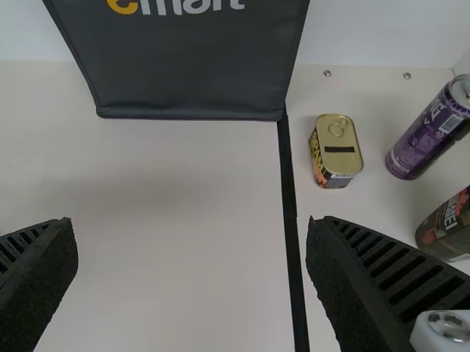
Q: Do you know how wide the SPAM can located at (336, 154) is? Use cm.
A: It's about 6.5 cm across.
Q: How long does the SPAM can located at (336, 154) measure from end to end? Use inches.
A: close to 4.3 in
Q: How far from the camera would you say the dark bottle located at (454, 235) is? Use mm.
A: 380 mm from the camera.
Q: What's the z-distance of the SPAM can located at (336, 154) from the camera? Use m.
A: I'd estimate 0.461 m.
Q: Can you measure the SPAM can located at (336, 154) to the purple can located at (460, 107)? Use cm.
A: They're about 14.5 cm apart.
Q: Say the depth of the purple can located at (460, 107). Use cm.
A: I'd estimate 36.9 cm.
